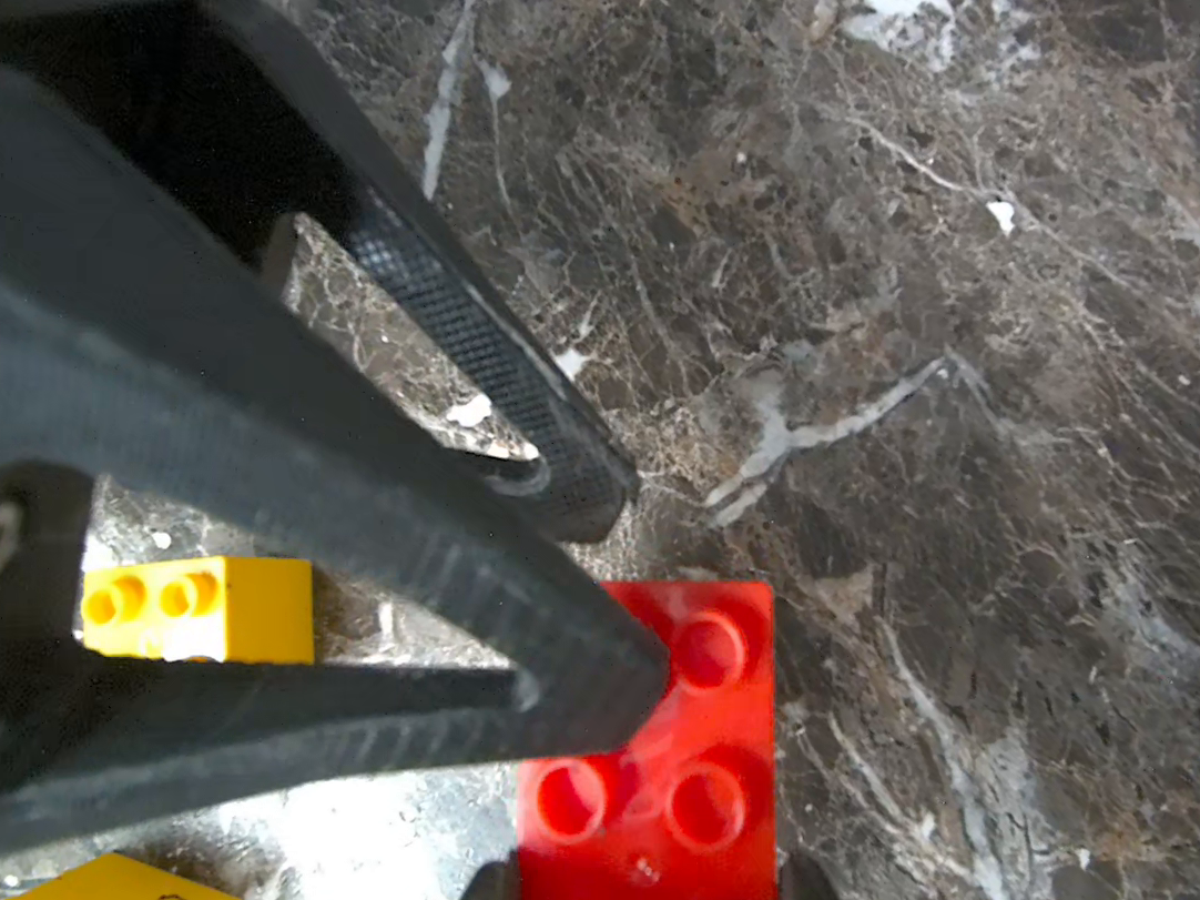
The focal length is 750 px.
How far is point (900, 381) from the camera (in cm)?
19.3
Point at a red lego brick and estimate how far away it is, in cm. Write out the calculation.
Pixel: (648, 829)
Edge pixels: (519, 850), (774, 850)
Size in the image = 774 − 519 = 255 px
True size ≈ 3.0 cm
Depth = focal length × true size / size in the image = 750 × 3.0 / 255 = 8.8 cm
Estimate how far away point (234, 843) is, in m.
0.19
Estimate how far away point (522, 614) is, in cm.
7.3
